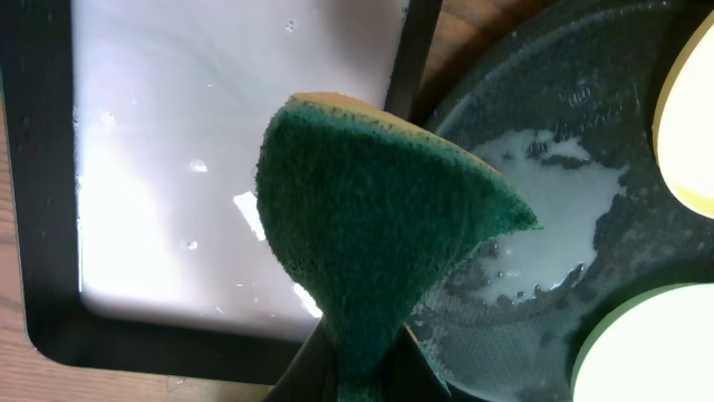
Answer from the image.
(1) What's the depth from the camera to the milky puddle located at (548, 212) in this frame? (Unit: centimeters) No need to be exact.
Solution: 26 cm
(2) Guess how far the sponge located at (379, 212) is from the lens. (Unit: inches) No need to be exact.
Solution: 3 in
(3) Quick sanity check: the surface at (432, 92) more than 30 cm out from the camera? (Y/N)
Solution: N
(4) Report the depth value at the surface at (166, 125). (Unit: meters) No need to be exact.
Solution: 0.21 m
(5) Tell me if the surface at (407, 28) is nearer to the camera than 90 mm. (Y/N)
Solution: N
